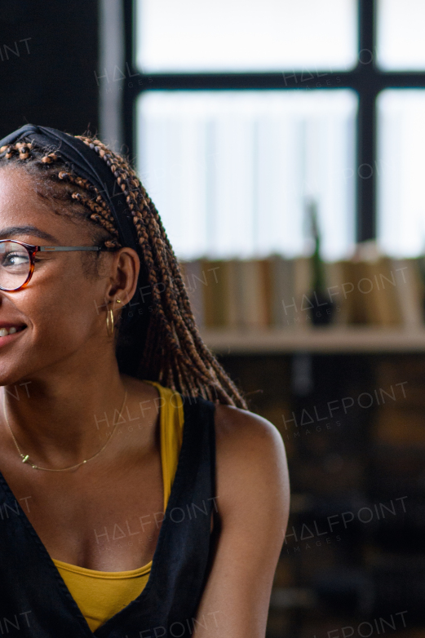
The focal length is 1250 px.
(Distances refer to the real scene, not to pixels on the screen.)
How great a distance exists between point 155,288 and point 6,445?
27cm

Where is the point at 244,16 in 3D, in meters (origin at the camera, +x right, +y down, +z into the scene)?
(0.09, -0.93, 4.08)

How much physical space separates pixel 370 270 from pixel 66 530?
7.82 ft

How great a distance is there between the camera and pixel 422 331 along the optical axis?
3.44m

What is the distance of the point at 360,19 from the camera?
4.06 metres

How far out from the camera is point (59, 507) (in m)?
1.34

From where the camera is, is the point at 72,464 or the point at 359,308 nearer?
the point at 72,464

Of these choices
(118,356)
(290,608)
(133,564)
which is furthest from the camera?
(290,608)

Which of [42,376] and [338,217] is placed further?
[338,217]

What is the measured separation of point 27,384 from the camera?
4.58 feet

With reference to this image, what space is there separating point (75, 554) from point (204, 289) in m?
2.23

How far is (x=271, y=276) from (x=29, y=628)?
2362mm

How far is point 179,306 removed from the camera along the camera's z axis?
1.53 metres

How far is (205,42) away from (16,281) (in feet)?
9.55

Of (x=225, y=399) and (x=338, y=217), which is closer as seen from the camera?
(x=225, y=399)

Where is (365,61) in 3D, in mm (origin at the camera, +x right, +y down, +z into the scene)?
(464, -786, 4078)

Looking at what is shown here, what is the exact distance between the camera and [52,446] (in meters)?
1.40

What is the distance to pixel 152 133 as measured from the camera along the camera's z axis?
4.04 meters

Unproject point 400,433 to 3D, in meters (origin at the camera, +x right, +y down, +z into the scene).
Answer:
(0.53, 0.33, 3.61)

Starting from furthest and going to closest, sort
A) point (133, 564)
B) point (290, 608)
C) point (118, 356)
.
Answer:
point (290, 608) → point (118, 356) → point (133, 564)

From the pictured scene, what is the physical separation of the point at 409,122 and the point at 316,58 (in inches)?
13.9

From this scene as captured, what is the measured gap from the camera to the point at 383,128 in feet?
13.4

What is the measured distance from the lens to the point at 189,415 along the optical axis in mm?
1439
